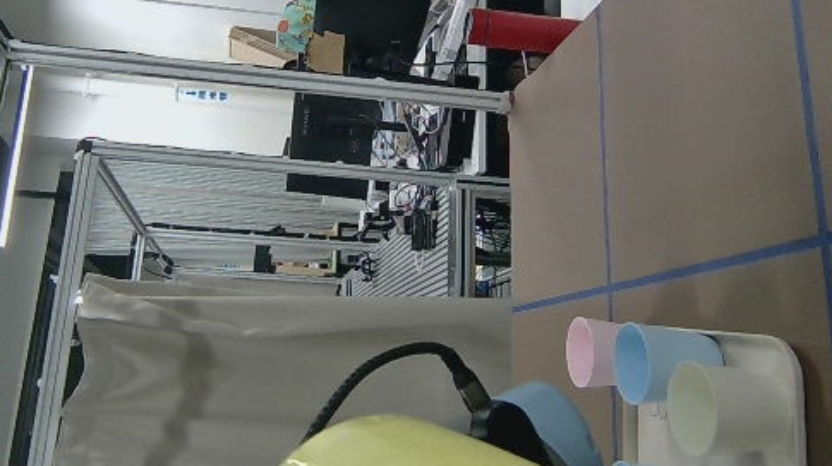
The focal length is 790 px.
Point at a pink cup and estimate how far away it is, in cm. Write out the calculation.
Position in the image: (589, 343)
Edge pixels: (588, 385), (594, 319)
Apparent size = √((594 − 588)² + (385 − 319)²) = 66 px
True size ≈ 7.0 cm
Distance from the camera = focal length × true size ÷ apparent size = 790 × 7.0 ÷ 66 = 83.8 cm
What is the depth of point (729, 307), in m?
0.76
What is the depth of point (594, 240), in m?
1.08
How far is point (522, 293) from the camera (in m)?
1.34
